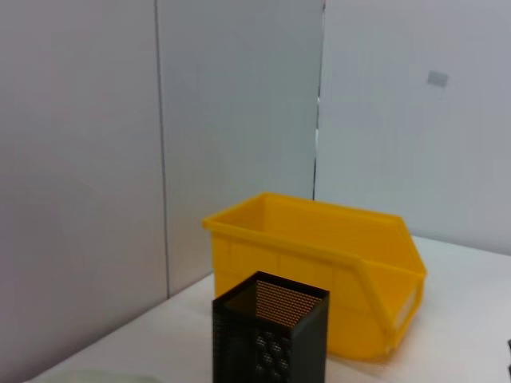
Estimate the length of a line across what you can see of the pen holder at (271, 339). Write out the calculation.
Actual span ≈ 9.5 cm
Edge pixels: (211, 327), (326, 327)
Apparent span = 326 - 211 = 115 px
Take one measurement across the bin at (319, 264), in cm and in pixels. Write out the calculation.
Actual span ≈ 24.0 cm
Edge pixels: (212, 258), (422, 296)
Apparent span = √((422 - 212)² + (296 - 258)²) = 213 px
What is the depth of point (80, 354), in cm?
50.2
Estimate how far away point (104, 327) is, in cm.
53.8
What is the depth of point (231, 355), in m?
0.383
